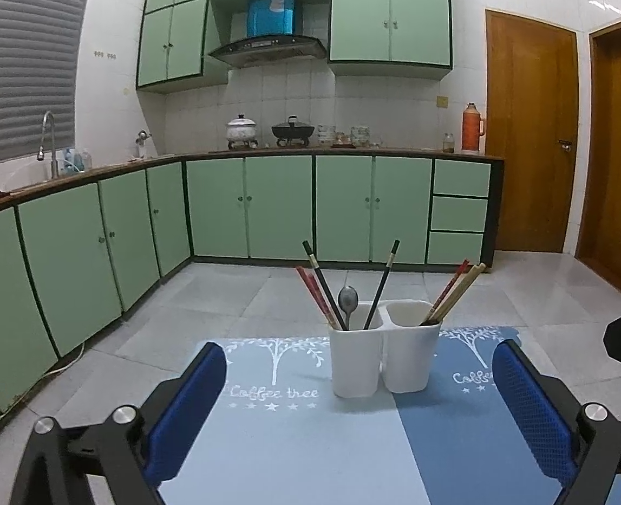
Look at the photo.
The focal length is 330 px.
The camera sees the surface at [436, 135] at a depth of 226.4 cm.
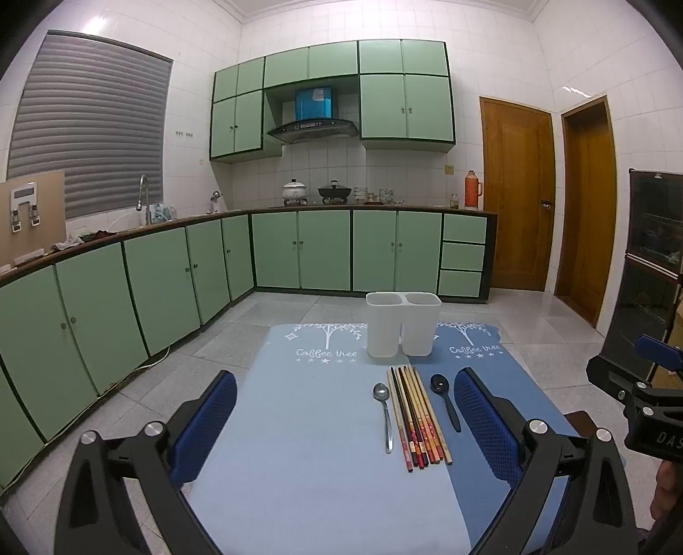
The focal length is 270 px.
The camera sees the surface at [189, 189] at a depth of 213.8 cm.
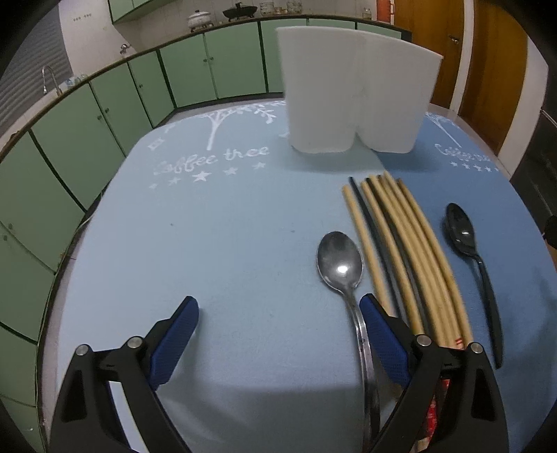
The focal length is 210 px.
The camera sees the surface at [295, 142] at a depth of 19.4 cm.
